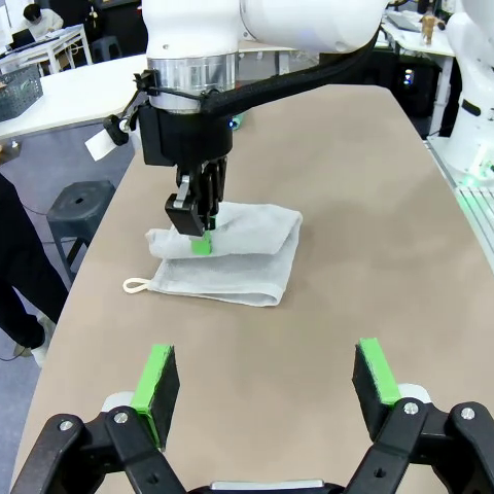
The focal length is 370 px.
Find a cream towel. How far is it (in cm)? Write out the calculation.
Location: (247, 258)
Edge pixels: (148, 239), (293, 259)
Apparent size = √((293 − 148)² + (259 − 239)²) = 146 px
Actual size ≈ 20.2 cm
Distance from the camera = focal length × actual size ÷ apparent size = 370 × 20.2 ÷ 146 = 51.2 cm
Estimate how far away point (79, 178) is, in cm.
229.5
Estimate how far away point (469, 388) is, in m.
0.35
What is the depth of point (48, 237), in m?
1.90
